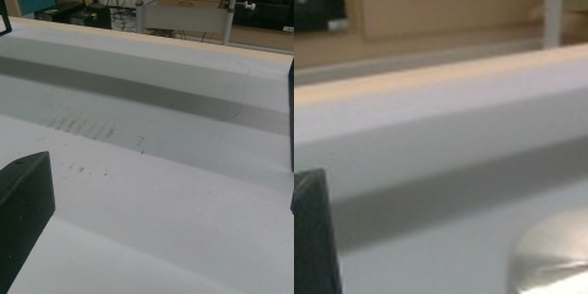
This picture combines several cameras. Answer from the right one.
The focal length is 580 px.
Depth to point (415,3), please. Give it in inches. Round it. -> 104 in.
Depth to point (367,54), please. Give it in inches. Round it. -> 105 in.
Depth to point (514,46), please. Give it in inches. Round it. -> 112 in.
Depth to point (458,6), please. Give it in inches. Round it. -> 107 in.
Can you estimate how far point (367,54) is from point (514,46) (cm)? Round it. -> 71 cm.
